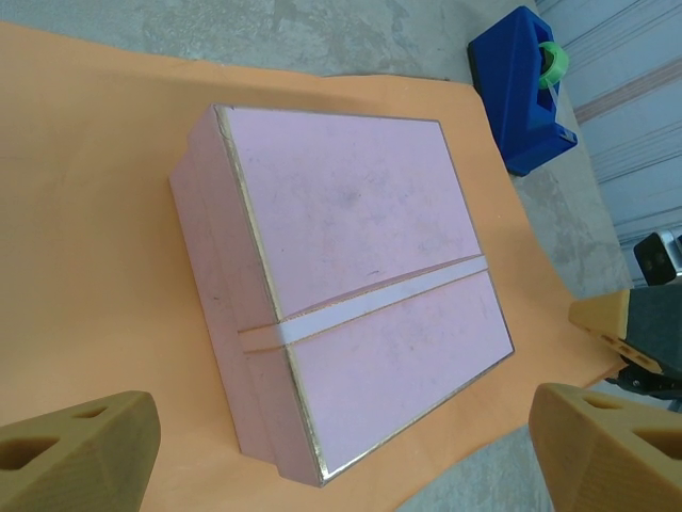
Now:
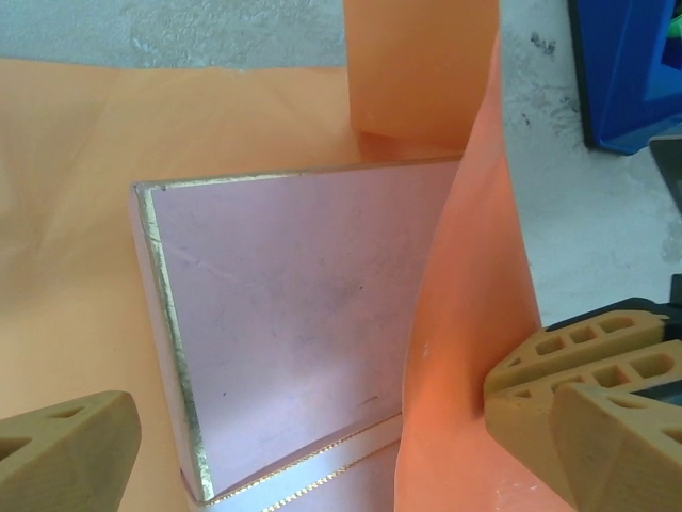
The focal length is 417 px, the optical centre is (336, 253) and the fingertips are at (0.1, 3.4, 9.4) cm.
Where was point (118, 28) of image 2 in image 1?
[133, 20]
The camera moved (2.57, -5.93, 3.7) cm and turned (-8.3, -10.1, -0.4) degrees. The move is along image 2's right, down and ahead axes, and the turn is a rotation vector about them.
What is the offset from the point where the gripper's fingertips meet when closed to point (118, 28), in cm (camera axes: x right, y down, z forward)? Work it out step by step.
Match in image 1: (133, 20)
Lens distortion: small
Without the rotation = (133, 20) rotated by (8.3, 10.1, 0.4) degrees = (205, -48)
Disparity in x = 205 - 118 = 87 px
Pixels from centre = 205 - 336 = -131 px
Depth = (focal length × move right - pixels from centre × move ahead) / disparity = (417 × 2.57 - (-131) × 3.7) / 87 = (1071.69 - (-484.7)) / 87 = 1556.39 / 87 = 17.9 cm
Right of the camera ≈ -9.5 cm
Down from the camera ≈ -9.8 cm
Offset = (right, down, depth) - fingertips = (-9.5, -9.8, 17.9) - (0.1, 3.4, 9.4) = (-9.6, -13.2, 8.5) cm
If I closed now, would that point be between the fingertips? no
